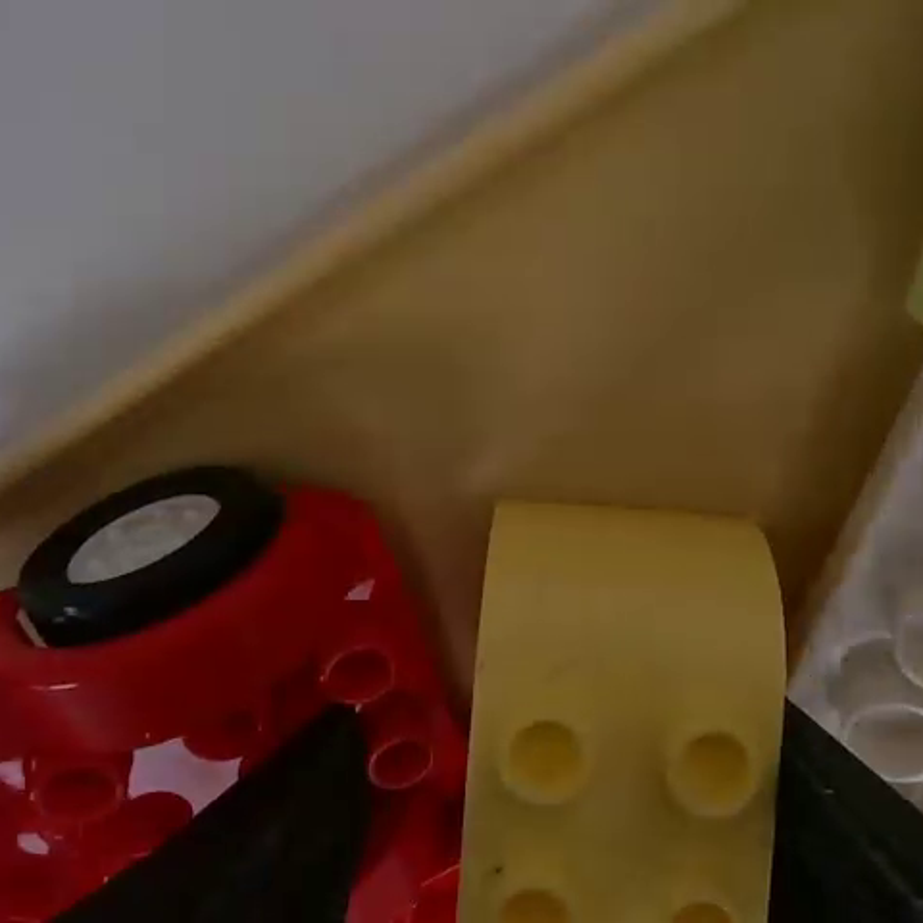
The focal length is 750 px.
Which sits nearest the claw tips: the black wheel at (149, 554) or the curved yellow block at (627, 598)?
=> Comparing distances from the fingertips to the black wheel at (149, 554) and to the curved yellow block at (627, 598), the shorter one belongs to the curved yellow block.
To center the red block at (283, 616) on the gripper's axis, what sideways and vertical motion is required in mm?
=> The sideways and vertical offset from the gripper's axis to the red block at (283, 616) is 28 millimeters left and 25 millimeters up.
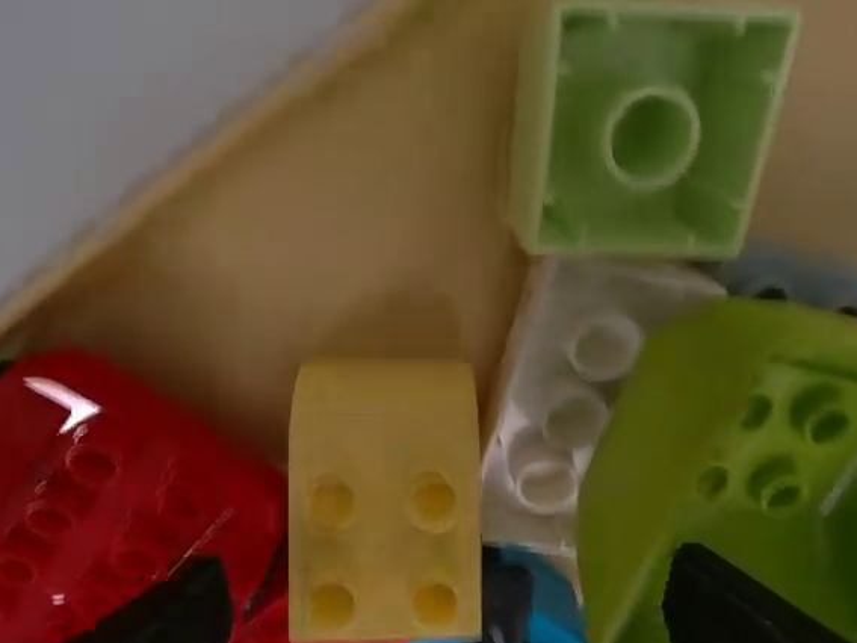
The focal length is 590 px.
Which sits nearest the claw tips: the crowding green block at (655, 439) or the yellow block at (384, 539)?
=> Comparing distances from the fingertips to the crowding green block at (655, 439) and to the yellow block at (384, 539), the shorter one belongs to the yellow block.
